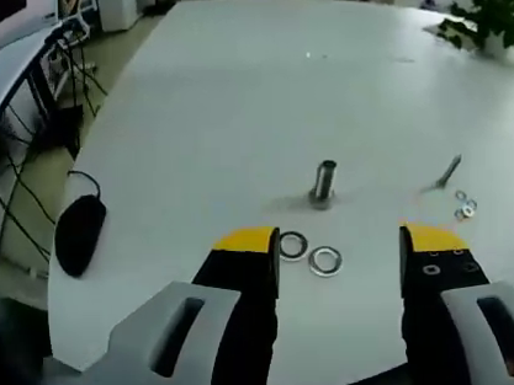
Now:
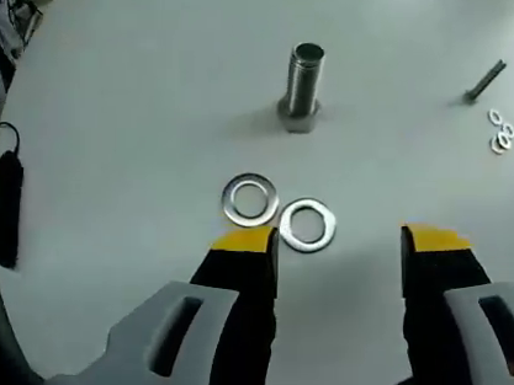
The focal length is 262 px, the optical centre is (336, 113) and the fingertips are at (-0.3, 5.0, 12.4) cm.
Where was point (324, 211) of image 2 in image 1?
[338, 255]
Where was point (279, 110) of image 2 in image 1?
[309, 196]
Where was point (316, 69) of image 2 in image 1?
[332, 173]
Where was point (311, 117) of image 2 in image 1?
[329, 200]
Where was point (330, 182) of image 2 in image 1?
[342, 238]
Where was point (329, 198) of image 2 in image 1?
[342, 248]
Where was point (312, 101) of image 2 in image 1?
[330, 191]
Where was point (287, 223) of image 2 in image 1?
[314, 260]
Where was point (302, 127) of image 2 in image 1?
[324, 206]
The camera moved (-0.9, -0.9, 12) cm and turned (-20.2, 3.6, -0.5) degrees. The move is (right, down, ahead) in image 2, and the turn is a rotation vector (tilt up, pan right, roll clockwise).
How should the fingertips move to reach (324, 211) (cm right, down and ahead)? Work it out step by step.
Match in image 1: (338, 255)
Lens distortion: too large to triangulate
Depth by eye ≈ 15.7 cm
Right of the camera ≈ -0.7 cm
Down from the camera ≈ 6.2 cm
Offset = (right, down, depth) - fingertips = (-0.7, 6.2, 15.7) - (-0.3, 5.0, 12.4) = (-0.4, 1.2, 3.3) cm
Would closing now pinch that exact spot? no
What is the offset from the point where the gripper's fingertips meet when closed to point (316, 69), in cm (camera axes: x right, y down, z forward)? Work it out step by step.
Match in image 1: (332, 173)
Lens distortion: too large to triangulate
Depth by eye ≈ 14.0 cm
Right of the camera = (x - centre x) * depth / focal length = (316 - 336) * 14.0 / 262 = -1.1 cm
Down from the camera = (y - centre y) * depth / focal length = (69 - 113) * 14.0 / 262 = -2.4 cm
Offset = (right, down, depth) - fingertips = (-1.1, -2.4, 14.0) - (-0.3, 5.0, 12.4) = (-0.8, -7.4, 1.6) cm
Would closing now pinch that exact spot? no
